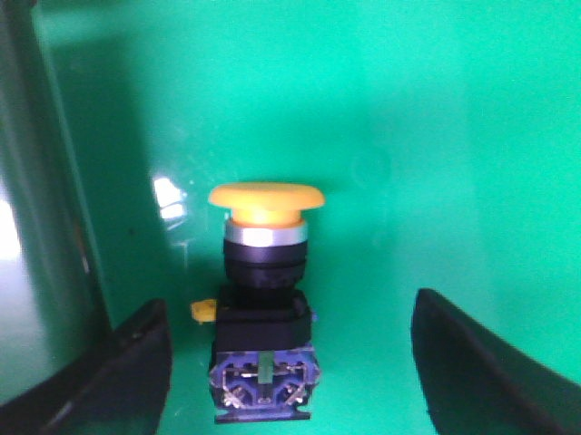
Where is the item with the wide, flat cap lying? It is lying on the green surface, next to a raised wall on its left.
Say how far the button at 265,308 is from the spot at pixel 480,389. 0.066 m
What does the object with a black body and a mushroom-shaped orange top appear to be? A push button switch
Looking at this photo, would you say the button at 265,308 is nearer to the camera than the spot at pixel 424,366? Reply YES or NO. NO
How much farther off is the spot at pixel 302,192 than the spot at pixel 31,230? 0.031 m
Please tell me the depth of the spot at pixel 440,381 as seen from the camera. 0.100 m
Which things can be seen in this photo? A push button, a green surface, a raised wall and two dark gripper fingertips
